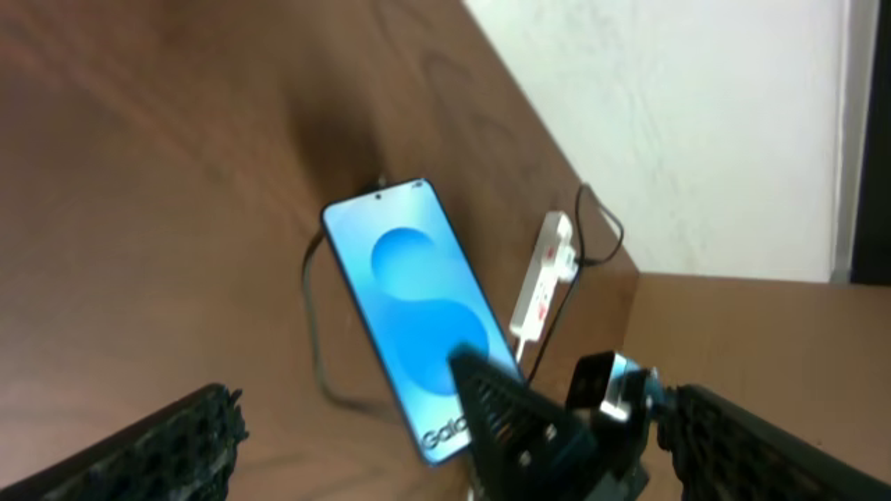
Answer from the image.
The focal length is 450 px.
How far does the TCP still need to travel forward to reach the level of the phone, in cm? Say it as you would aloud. fifteen centimetres
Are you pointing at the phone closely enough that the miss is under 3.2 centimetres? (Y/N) N
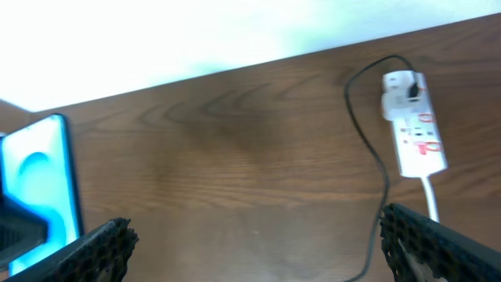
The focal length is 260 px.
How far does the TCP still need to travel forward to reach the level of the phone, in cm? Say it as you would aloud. eleven centimetres
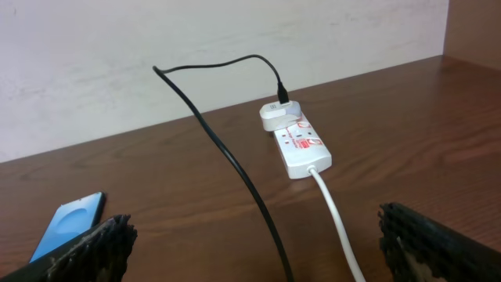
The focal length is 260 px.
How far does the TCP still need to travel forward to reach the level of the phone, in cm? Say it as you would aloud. twenty-two centimetres
